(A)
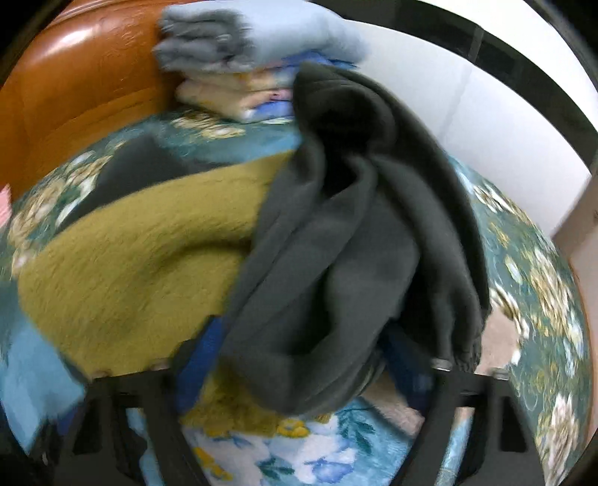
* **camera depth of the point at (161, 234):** 12.6 centimetres
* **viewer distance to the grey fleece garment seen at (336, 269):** 11.2 centimetres
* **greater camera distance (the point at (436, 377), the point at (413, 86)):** the point at (413, 86)
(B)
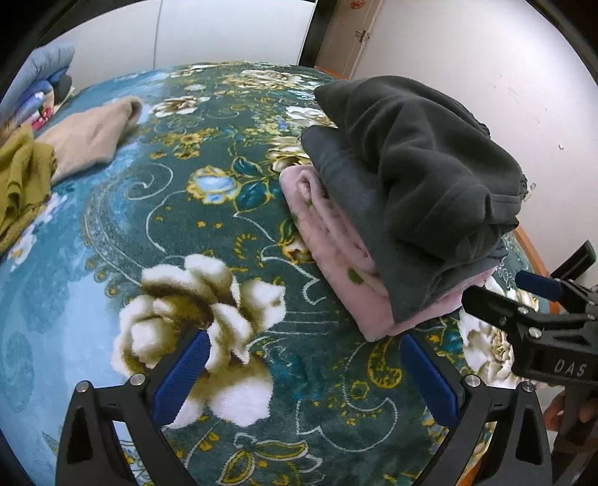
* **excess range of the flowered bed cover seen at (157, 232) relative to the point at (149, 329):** 5.9 centimetres
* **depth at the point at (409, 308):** 12.5 centimetres
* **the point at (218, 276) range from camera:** 20.7 centimetres
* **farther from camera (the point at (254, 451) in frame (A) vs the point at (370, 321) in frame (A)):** the point at (254, 451) in frame (A)
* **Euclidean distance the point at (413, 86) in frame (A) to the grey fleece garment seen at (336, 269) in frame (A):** 144.6 centimetres
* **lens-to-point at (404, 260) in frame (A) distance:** 10.9 centimetres
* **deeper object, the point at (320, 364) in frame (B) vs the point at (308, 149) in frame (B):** the point at (308, 149) in frame (B)
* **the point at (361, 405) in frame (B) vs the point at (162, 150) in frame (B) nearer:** the point at (361, 405) in frame (B)
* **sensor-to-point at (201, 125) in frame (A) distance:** 55.7 centimetres
